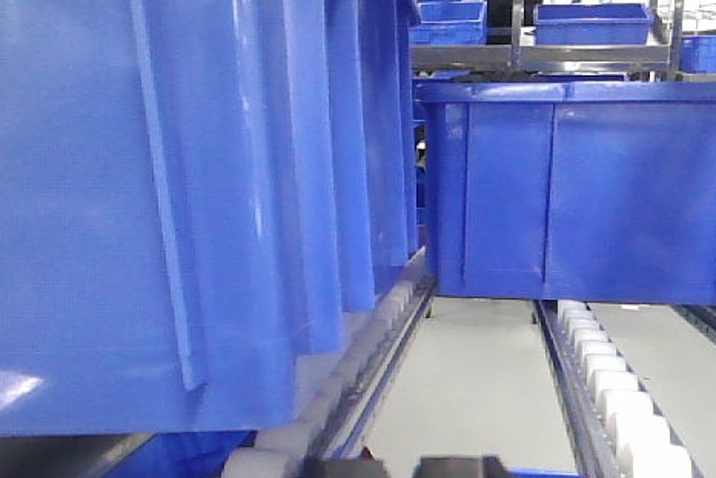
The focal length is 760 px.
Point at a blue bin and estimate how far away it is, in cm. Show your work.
Pixel: (615, 192)
Edges: (648, 299), (651, 84)
Apparent size = √((651 - 648)² + (299 - 84)²) = 215 px
Actual size ≈ 16.6 cm
Depth = focal length × actual size / apparent size = 760 × 16.6 / 215 = 58.7 cm
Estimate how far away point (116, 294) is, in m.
0.229
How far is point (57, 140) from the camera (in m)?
0.219
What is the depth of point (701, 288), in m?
0.599
